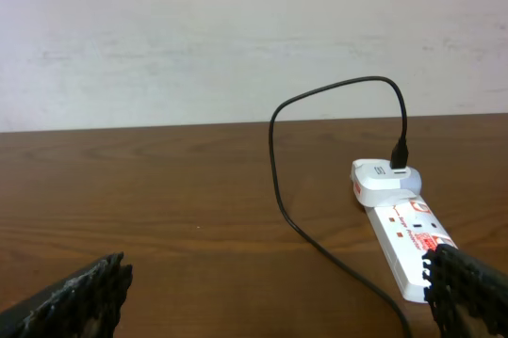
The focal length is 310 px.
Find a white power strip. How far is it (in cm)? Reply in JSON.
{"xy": [408, 229], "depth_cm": 29.7}
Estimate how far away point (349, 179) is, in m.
0.42
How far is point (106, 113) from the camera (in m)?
0.61
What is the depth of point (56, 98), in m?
0.59
